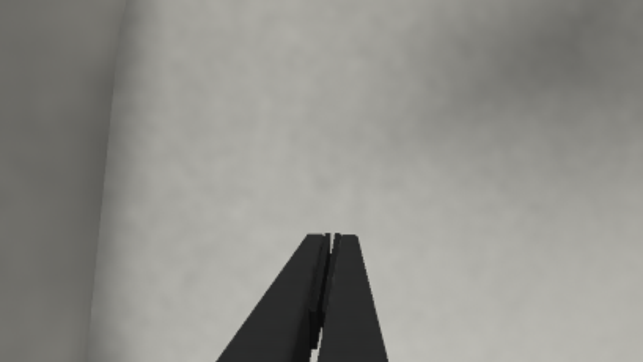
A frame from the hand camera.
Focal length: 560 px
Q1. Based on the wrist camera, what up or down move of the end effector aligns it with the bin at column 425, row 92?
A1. Up 5 millimeters.

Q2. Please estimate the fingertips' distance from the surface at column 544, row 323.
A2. Roughly 131 millimeters.

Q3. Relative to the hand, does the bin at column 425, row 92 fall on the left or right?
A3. Right.

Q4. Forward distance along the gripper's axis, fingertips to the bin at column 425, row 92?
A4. Roughly 109 millimeters.

